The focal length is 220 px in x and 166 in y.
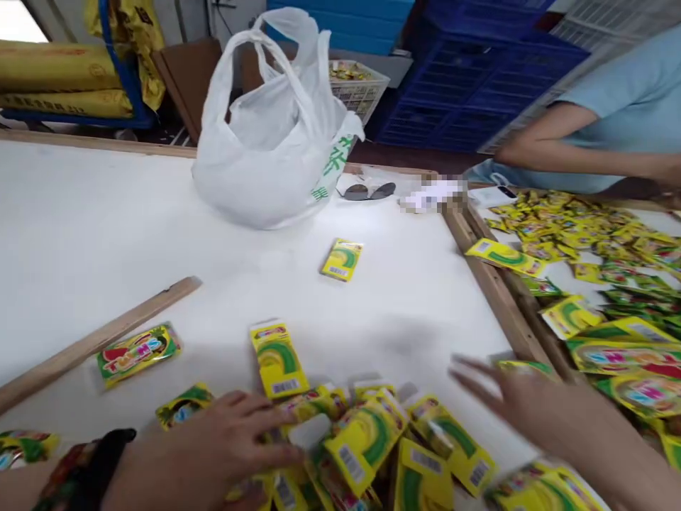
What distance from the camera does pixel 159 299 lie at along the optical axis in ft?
0.910

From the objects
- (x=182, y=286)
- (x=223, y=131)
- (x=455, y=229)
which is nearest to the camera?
(x=223, y=131)

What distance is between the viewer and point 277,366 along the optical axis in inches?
11.70

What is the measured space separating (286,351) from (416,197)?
57.2 cm

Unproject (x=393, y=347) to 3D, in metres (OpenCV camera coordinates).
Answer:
(0.078, 0.197, 0.404)

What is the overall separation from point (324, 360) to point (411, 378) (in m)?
0.133

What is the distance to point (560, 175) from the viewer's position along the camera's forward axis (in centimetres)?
78.9

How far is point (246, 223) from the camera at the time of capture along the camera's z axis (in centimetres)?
41.1

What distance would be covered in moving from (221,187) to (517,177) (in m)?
0.874

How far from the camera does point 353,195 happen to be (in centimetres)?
57.2

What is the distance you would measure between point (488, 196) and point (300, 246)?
546 mm

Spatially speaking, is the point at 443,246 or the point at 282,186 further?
the point at 443,246

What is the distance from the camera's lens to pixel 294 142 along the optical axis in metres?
0.270

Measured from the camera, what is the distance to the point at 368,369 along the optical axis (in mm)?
375

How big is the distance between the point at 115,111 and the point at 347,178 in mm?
1543

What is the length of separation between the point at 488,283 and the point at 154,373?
614 mm

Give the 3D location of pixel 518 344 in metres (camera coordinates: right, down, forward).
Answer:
(0.281, 0.197, 0.483)

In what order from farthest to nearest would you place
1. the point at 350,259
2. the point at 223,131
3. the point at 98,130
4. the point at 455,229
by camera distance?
1. the point at 98,130
2. the point at 455,229
3. the point at 350,259
4. the point at 223,131

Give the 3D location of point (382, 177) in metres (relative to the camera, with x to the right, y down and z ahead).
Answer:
(0.094, -0.260, 0.617)

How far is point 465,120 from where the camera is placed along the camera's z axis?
209.8cm

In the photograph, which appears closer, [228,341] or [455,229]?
[228,341]

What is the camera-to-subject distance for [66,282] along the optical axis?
15.90 inches

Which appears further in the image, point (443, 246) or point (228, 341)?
point (443, 246)
